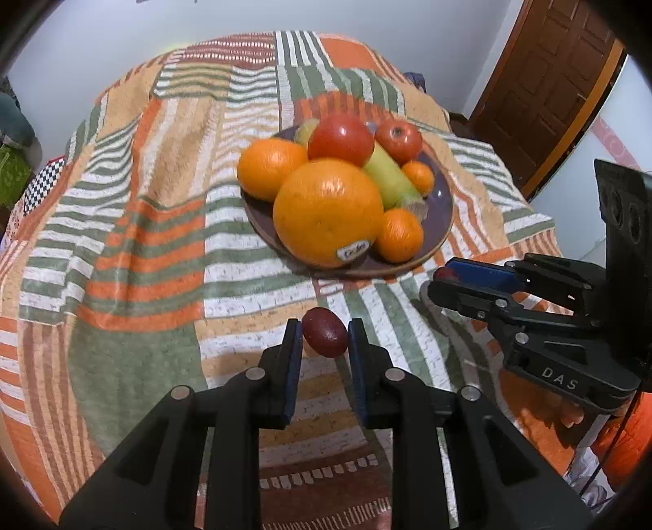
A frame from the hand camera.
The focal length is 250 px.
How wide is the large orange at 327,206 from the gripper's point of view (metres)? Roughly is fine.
0.06 metres

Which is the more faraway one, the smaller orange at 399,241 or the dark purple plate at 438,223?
the dark purple plate

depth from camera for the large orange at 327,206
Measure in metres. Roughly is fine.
0.13 metres

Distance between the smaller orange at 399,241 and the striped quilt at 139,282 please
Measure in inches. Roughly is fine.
8 inches

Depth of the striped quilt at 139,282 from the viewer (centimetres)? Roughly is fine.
15 centimetres

